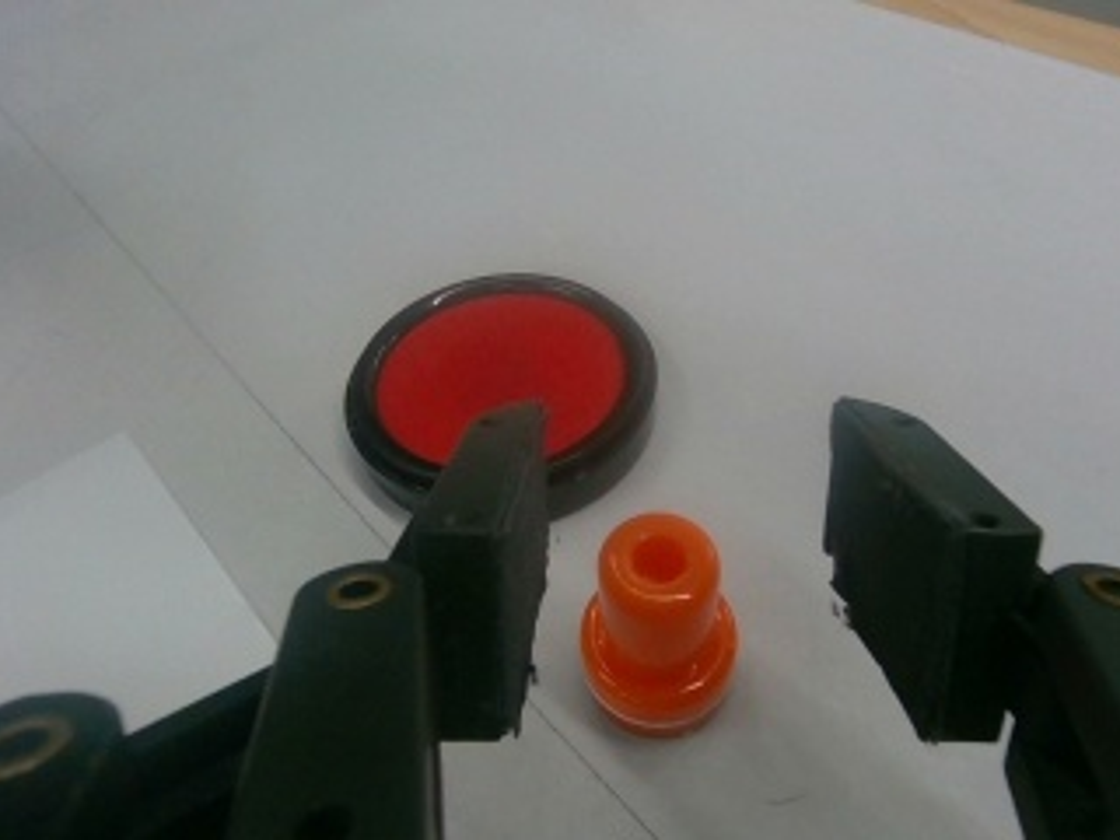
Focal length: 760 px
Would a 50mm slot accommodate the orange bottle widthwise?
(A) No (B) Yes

B

